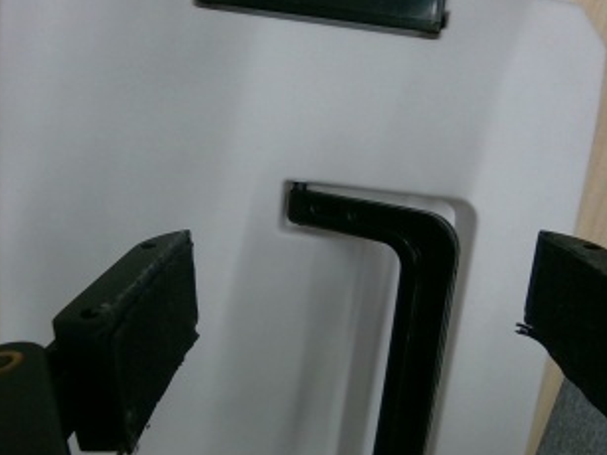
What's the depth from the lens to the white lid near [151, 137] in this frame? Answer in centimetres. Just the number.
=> 13.9
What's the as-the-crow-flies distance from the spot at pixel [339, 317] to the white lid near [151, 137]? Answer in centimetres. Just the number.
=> 8.4
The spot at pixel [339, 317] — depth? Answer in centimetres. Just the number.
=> 14.3
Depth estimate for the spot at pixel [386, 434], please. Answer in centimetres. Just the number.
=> 12.1
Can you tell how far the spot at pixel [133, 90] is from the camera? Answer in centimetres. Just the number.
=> 13.7
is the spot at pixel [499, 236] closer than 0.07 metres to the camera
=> No
